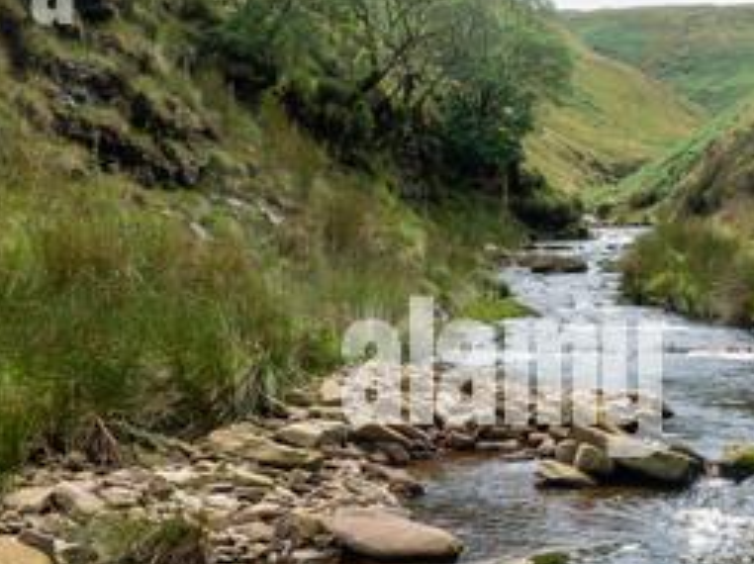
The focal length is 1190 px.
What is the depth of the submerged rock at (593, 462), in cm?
914.8
